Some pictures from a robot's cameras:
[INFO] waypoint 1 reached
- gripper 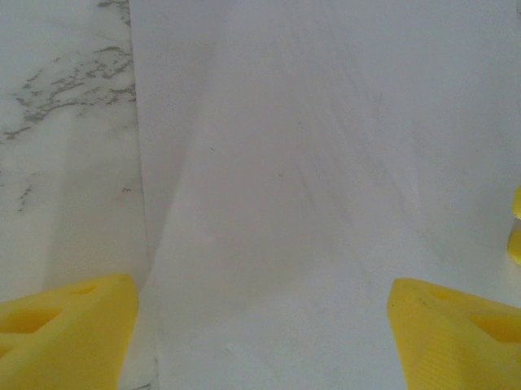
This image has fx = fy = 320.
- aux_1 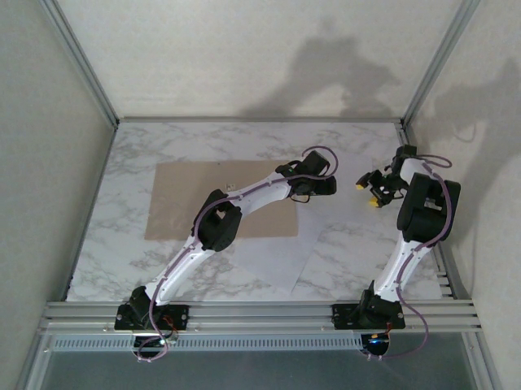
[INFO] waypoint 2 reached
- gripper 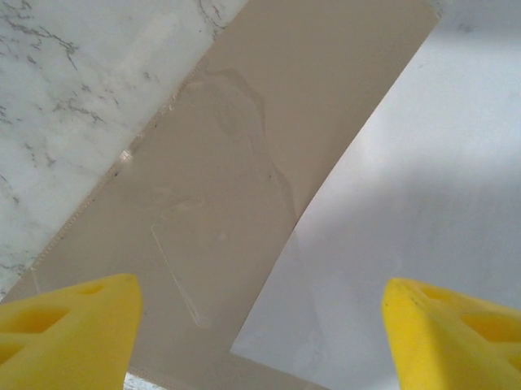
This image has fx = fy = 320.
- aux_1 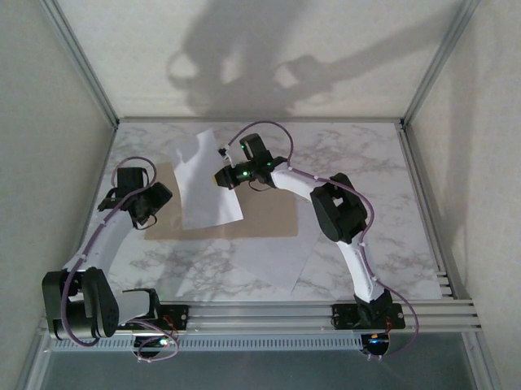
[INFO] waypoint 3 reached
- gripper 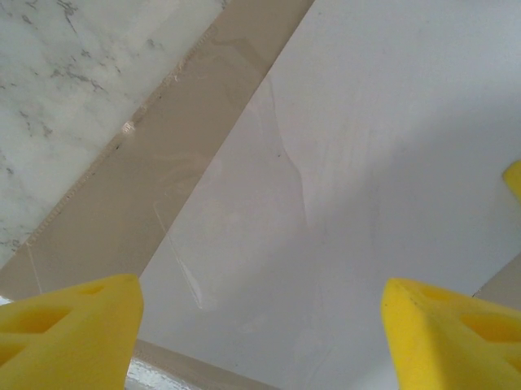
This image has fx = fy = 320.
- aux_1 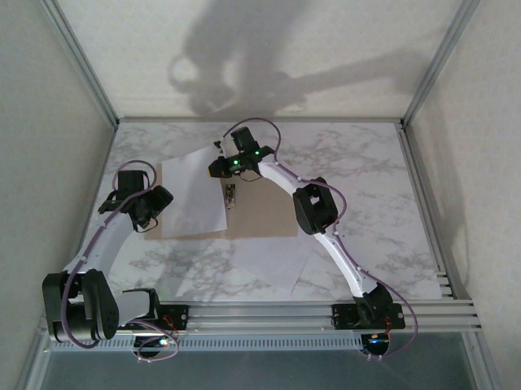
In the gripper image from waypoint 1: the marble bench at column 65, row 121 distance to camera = 86 mm
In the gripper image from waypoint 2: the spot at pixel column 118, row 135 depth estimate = 162 mm
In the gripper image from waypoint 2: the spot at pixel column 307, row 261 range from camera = 209 mm
